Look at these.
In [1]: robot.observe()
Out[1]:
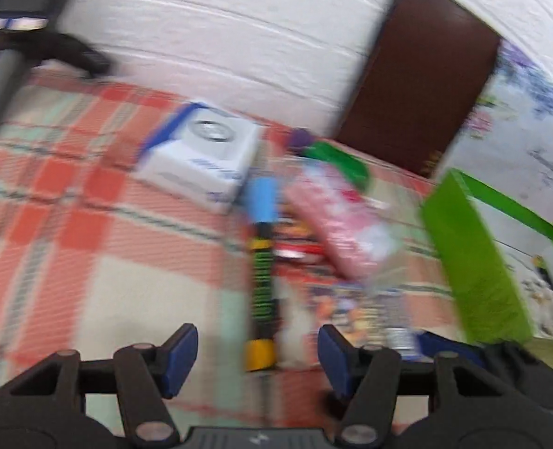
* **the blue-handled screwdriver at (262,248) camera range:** 218 mm
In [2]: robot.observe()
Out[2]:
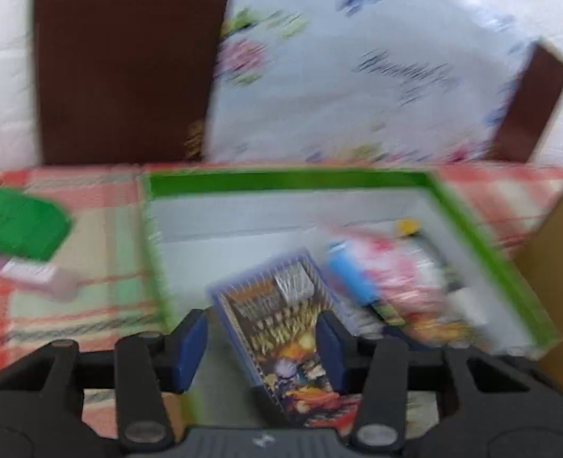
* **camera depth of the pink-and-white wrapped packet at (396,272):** 283 mm
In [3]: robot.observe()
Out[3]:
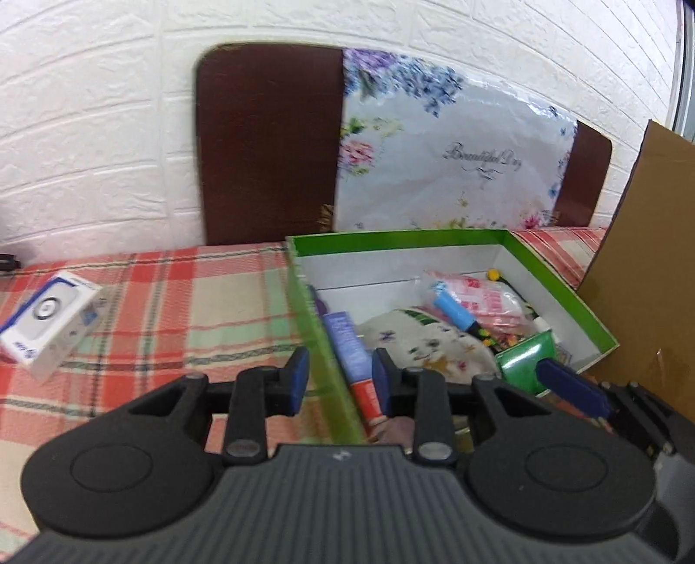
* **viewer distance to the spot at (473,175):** 442 mm
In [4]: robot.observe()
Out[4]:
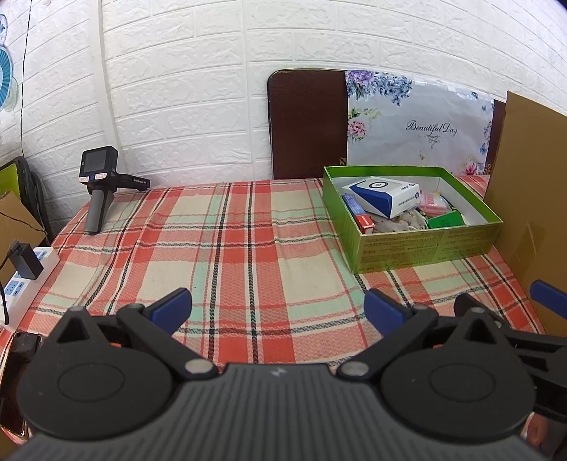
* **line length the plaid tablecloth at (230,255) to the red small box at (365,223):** 195 mm
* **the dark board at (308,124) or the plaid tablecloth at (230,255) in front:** the plaid tablecloth
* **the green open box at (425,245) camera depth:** 323 mm
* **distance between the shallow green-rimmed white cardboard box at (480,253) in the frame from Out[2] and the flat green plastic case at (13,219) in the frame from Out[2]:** 385 mm
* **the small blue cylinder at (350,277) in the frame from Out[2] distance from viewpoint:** 263 mm
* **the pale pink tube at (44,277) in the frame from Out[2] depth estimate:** 237 mm
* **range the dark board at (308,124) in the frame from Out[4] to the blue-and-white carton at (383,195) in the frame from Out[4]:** 261 mm
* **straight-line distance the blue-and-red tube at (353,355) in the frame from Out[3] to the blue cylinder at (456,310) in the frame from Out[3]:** 118 mm
